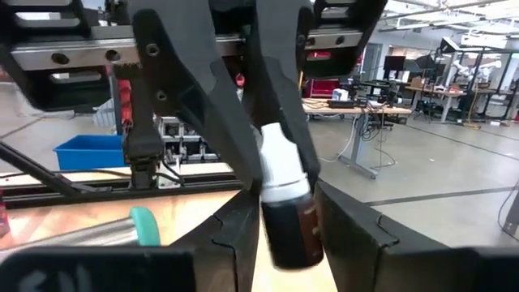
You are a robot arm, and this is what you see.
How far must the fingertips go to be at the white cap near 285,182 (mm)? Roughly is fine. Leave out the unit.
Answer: 23
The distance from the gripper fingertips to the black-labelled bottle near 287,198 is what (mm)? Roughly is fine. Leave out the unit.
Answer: 22
